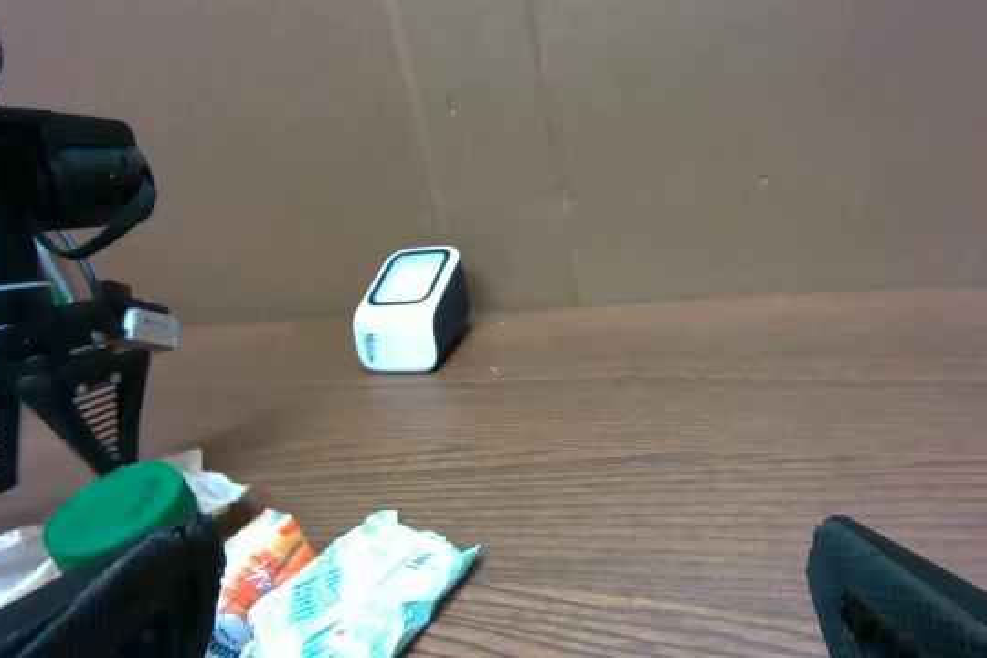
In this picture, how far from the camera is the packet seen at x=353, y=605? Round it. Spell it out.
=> Twelve inches.
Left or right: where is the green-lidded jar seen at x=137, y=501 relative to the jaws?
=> Left.
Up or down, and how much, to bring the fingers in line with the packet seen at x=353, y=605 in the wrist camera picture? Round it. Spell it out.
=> Down by seven inches.
